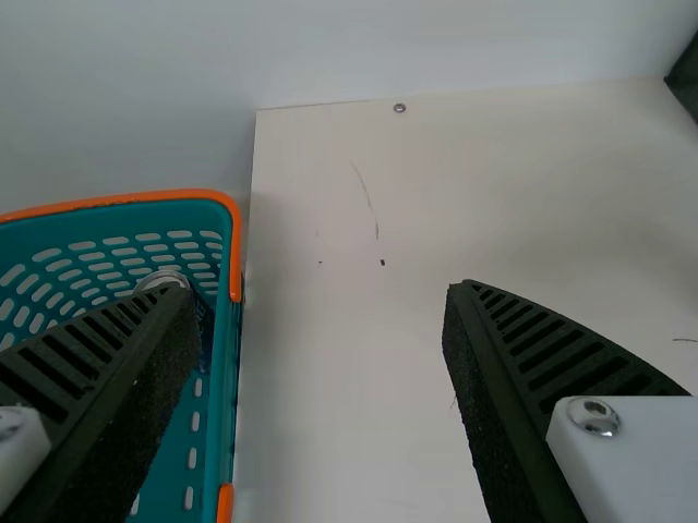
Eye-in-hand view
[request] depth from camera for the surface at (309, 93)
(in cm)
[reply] It's about 49.0 centimeters away.
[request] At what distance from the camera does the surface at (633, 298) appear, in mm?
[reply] Estimated at 363 millimeters.
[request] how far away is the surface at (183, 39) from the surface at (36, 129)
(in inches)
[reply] It comes to 9.0 inches.
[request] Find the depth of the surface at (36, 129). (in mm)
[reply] It's roughly 502 millimeters from the lens.
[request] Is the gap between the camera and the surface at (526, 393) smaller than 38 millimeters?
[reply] No
